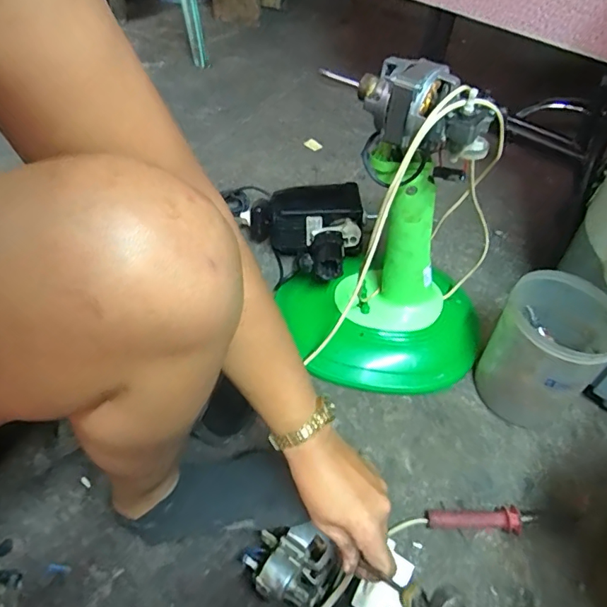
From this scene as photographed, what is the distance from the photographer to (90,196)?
210 millimetres

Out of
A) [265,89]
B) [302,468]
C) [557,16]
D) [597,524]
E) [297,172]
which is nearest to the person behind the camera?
[302,468]

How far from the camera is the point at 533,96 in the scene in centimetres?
131.5

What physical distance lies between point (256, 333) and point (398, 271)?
35.9cm

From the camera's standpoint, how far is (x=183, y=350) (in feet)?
0.805

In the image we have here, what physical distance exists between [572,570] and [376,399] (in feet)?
0.959

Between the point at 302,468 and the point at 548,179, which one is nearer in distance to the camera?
the point at 302,468

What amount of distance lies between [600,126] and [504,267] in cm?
48.4

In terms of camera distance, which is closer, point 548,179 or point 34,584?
point 34,584

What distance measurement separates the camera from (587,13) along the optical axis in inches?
28.03

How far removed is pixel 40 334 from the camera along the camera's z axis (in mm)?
212

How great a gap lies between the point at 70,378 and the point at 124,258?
67mm

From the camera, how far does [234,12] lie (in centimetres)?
154.8

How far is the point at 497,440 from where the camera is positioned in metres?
0.679

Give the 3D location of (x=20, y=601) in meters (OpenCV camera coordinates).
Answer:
(-0.293, 0.305, 0.537)

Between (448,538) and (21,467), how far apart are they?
20.65 inches

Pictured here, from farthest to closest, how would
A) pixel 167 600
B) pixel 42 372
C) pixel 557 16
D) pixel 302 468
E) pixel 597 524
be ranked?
pixel 557 16
pixel 597 524
pixel 167 600
pixel 302 468
pixel 42 372

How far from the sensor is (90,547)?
563 mm

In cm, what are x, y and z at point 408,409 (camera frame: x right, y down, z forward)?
(14.9, 14.8, 70.3)

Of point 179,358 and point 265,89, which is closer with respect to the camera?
point 179,358

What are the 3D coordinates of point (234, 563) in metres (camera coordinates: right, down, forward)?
(-0.075, 0.283, 0.562)

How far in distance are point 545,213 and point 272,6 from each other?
1296 millimetres

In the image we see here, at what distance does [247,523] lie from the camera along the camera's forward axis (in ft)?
1.693
